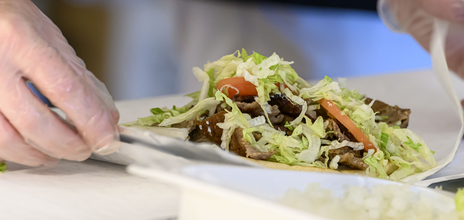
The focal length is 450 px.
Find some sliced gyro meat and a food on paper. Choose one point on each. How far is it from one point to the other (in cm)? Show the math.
Sliced gyro meat: pixel (390, 113), depth: about 35.2 cm
Food on paper: pixel (294, 121), depth: about 30.2 cm
Gap across the image: about 8.1 cm
Depth gap = 35.2 - 30.2 = 5.0 cm
Total distance = sqrt(gap across the image^2 + depth gap^2) = sqrt(8.1^2 + 5.0^2) = 9.5 cm
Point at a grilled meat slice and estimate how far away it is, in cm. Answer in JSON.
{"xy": [246, 147], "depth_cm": 27.7}
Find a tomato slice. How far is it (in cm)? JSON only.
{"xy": [347, 123], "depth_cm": 29.8}
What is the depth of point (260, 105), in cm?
30.1
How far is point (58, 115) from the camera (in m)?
0.238
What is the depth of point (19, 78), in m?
0.228
